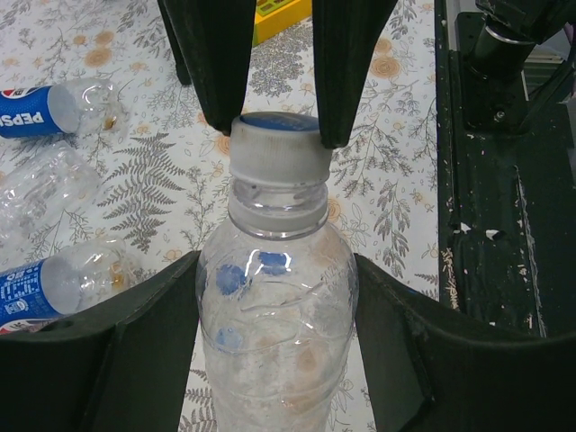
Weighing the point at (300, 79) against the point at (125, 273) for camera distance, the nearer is the point at (125, 273).
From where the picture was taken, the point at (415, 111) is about 42.5cm away.
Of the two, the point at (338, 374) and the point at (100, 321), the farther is the point at (338, 374).
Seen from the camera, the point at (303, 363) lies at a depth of 12.3cm.
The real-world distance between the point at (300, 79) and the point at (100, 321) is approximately 43.8cm.
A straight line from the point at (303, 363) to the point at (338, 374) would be 2.6cm long.
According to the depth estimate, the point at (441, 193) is 38.2cm from the camera.
